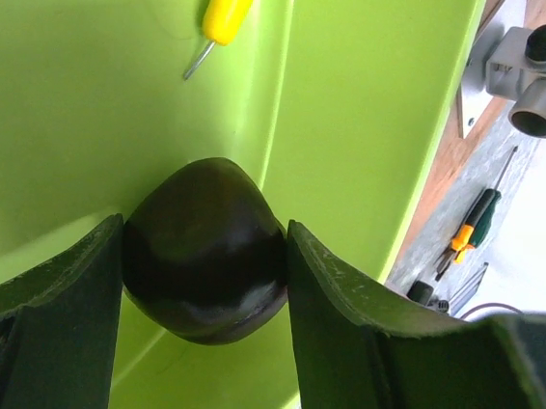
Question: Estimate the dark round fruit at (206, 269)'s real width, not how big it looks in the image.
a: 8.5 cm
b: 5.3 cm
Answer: b

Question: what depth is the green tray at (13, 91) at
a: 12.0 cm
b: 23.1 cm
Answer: a

